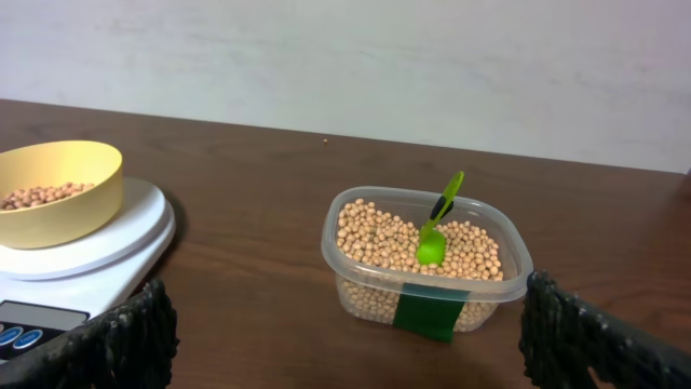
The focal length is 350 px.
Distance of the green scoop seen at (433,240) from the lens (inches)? 11.6 inches
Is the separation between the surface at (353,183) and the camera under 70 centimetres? yes
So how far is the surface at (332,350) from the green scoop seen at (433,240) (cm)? 12.0 centimetres
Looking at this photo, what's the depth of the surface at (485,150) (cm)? 60.2 centimetres
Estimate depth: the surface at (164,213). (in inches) 13.2 inches
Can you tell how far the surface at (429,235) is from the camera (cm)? 30.4 centimetres
